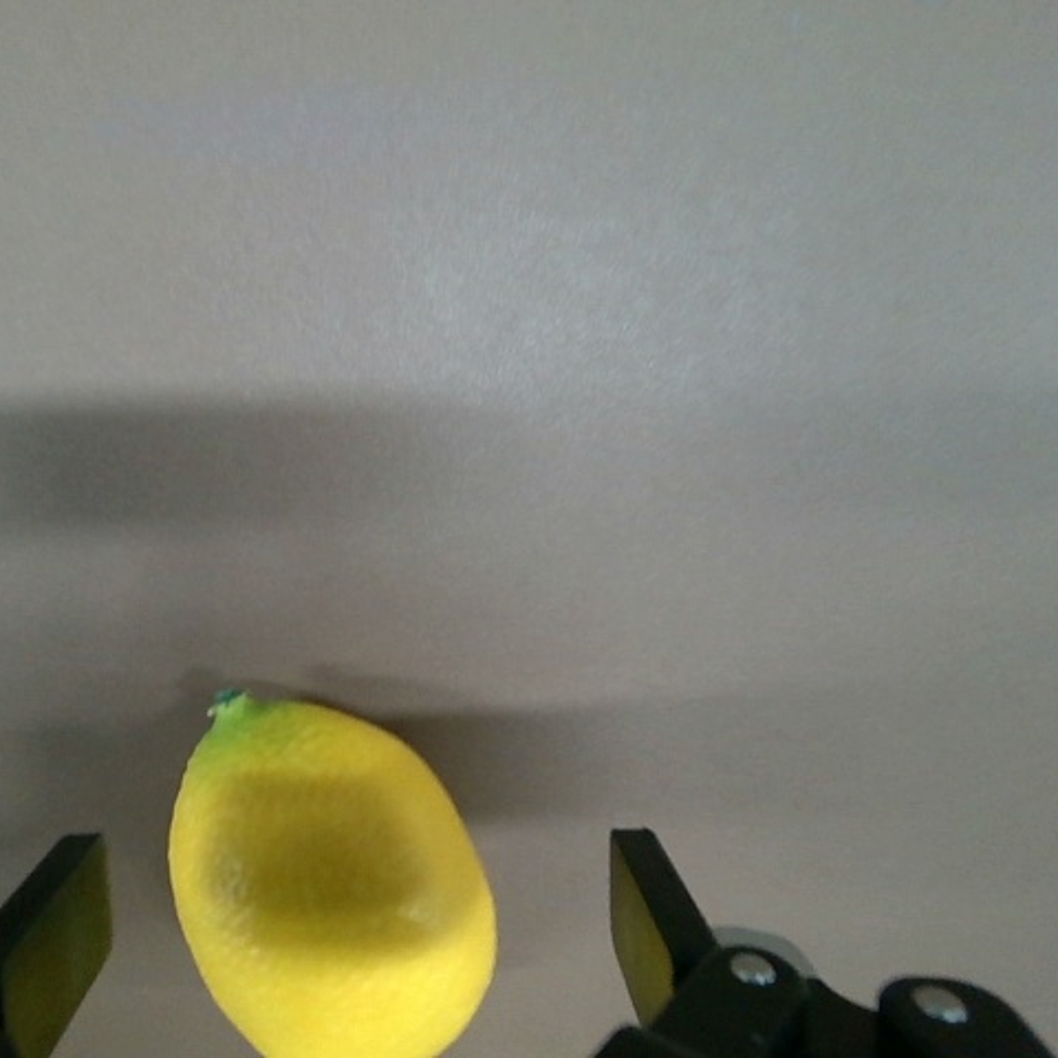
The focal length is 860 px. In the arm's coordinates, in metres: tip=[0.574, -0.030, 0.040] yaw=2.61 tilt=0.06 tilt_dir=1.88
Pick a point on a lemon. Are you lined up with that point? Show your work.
Lemon: pixel (336, 909)
Going straight down, the gripper lands at: (361, 842)
Offset right in the picture: about -0.004 m
Offset up in the picture: about -0.005 m
Picture right, in the arm's axes = (cos(yaw), sin(yaw)) = (cos(2.61), sin(2.61)) = (-0.862, 0.507)
Picture up, in the arm's axes = (-sin(yaw), cos(yaw)) = (-0.507, -0.862)
Move = offset right * picture right + offset up * picture up = -0.004 * (-0.862, 0.507) + (-0.005) * (-0.507, -0.862) = (0.006, 0.002) m
Goal = tip + move = (0.574, -0.030) + (0.006, 0.002) = (0.580, -0.028) m
Distance to move = sqrt(0.006^2 + 0.002^2) = 0.006 m
Lined up (within 0.02 m)? 0.006 < 0.02, so yes
